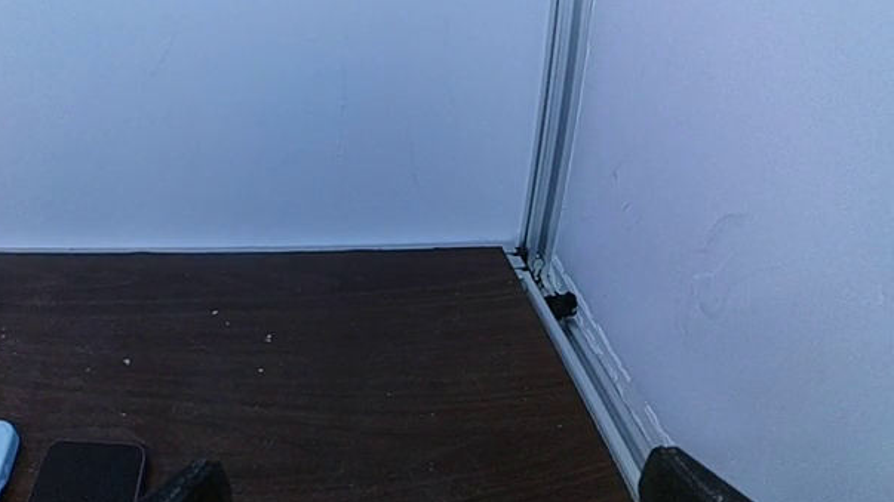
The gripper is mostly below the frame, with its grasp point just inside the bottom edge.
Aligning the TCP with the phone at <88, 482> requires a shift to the left.
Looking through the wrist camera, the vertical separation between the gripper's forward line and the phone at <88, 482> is 0.139 m down.
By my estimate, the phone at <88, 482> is 0.217 m from the camera.
